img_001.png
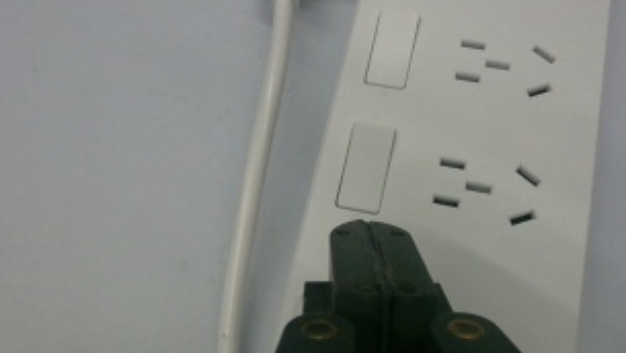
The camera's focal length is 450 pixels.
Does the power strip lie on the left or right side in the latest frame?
Right
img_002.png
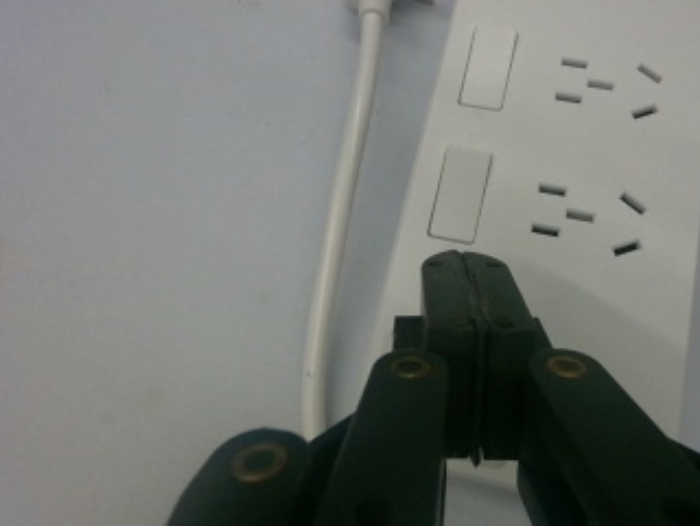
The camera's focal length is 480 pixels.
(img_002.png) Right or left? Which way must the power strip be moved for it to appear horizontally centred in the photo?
Left
